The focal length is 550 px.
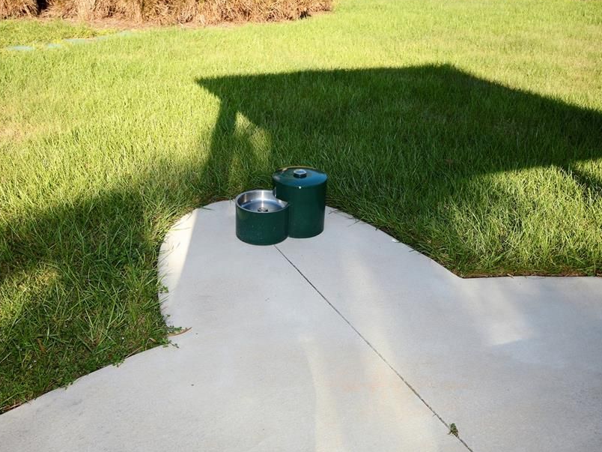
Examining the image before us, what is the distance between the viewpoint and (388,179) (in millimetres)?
3806

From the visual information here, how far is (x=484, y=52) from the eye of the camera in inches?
311

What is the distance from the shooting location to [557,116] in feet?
17.1

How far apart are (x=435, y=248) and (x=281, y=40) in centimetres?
615

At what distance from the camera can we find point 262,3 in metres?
9.98

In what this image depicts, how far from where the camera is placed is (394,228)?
323 centimetres

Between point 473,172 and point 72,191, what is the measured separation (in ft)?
8.78

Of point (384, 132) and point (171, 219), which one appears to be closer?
point (171, 219)

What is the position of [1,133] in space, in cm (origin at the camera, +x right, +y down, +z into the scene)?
(-245, -75, 440)

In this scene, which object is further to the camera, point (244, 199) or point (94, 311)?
point (244, 199)

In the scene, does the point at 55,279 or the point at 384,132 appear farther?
the point at 384,132

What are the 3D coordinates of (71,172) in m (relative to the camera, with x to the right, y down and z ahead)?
(-1.55, -0.36, 3.65)

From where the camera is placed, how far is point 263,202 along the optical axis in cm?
327

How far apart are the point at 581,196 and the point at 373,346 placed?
2075 millimetres

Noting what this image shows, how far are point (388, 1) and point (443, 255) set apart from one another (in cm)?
1225

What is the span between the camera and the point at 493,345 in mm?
2315

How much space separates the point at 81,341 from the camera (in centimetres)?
227

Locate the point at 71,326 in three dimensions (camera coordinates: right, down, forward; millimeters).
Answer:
(-989, 433, 2339)

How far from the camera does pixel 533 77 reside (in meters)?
6.56

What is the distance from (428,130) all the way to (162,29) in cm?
595

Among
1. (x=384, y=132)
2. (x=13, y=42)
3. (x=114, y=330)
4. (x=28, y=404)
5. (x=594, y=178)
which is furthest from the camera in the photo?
(x=13, y=42)

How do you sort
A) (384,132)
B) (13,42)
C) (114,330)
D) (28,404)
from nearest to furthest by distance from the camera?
(28,404), (114,330), (384,132), (13,42)

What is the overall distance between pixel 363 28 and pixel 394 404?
28.1 feet
